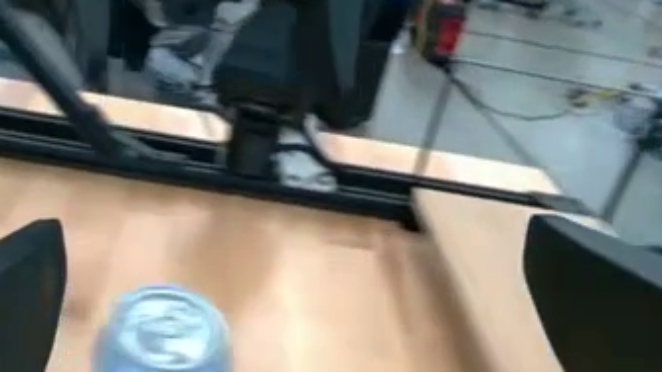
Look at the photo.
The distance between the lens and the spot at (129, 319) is 272 mm.
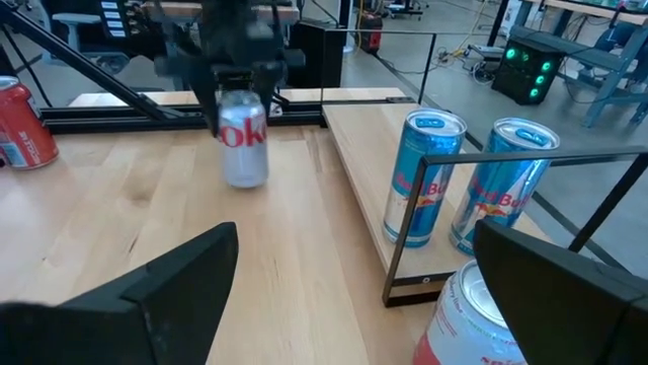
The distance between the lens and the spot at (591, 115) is 2689 mm.
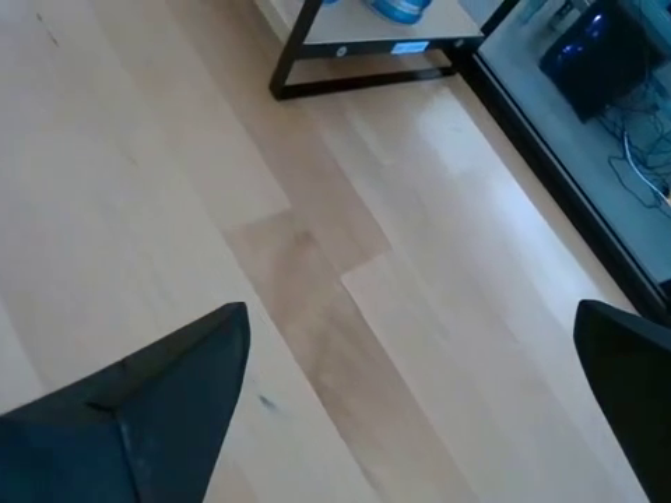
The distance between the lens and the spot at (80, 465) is 56 mm.
